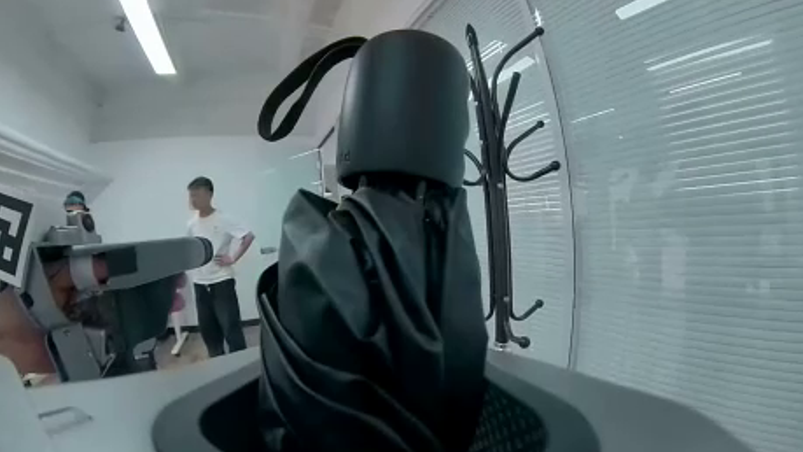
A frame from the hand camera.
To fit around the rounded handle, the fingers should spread 0.049 m.
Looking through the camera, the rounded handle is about 0.089 m away.
